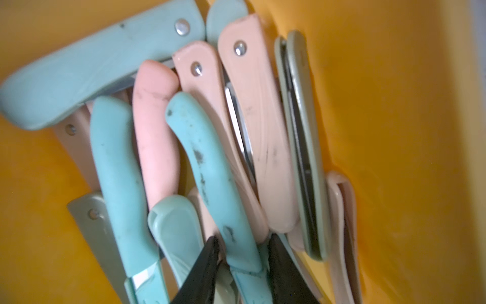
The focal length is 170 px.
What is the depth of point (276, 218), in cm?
8.9
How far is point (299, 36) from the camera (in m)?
0.072
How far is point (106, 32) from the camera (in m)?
0.075
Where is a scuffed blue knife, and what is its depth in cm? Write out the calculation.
Pixel: (207, 171)
Edges: (206, 206), (239, 192)
Apparent size = √((239 − 206)² + (206 − 192)²) = 36 px
Actual size ≈ 1.7 cm
Depth = focal length × actual size / apparent size = 170 × 1.7 / 36 = 8.0 cm
